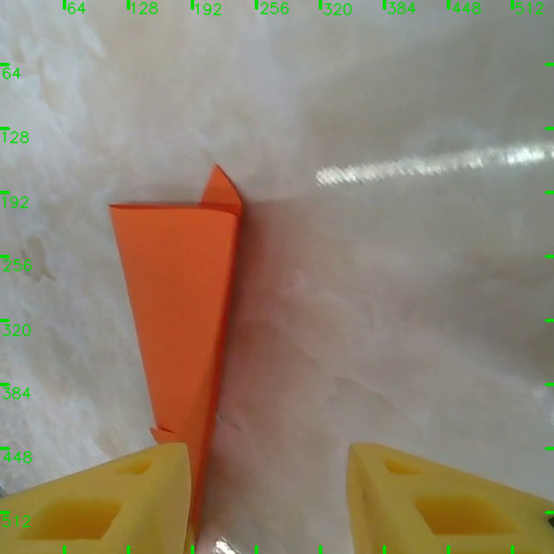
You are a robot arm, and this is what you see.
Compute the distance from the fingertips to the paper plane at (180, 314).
101 mm.
